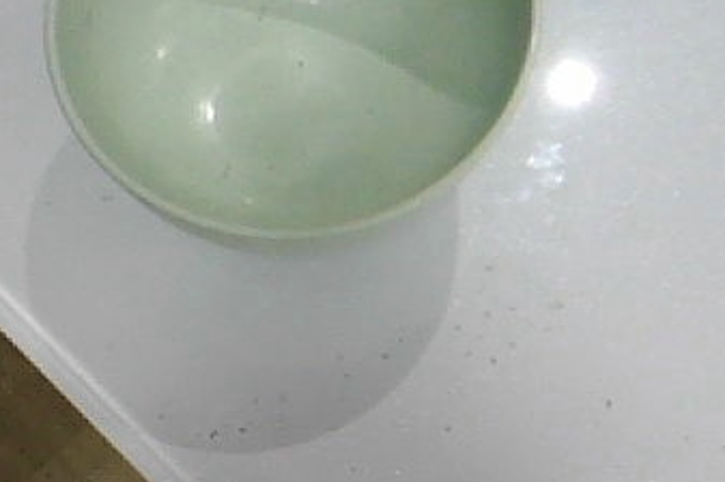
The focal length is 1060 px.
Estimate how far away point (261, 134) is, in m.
0.333
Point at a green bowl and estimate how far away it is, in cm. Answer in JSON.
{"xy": [285, 54], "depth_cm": 33.5}
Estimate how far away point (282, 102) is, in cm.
33.4
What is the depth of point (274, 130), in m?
0.333
